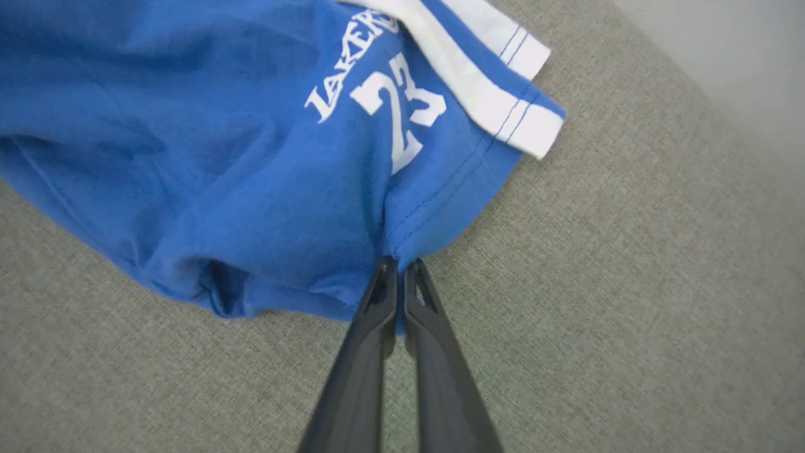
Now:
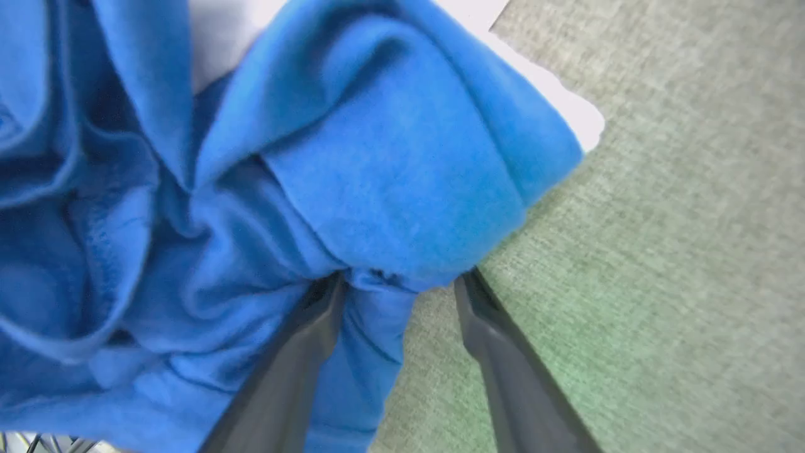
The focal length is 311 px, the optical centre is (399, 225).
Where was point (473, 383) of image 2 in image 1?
out of view
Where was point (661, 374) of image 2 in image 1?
out of view
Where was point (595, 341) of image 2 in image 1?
out of view
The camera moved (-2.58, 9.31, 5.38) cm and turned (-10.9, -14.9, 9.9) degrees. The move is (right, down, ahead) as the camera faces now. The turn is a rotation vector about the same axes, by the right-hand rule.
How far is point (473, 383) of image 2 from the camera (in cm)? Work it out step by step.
Match in image 1: out of view, so can't triangulate
Depth ≈ 9.6 cm
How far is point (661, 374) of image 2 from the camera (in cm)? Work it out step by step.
Match in image 1: out of view, so can't triangulate
Depth ≈ 8.5 cm
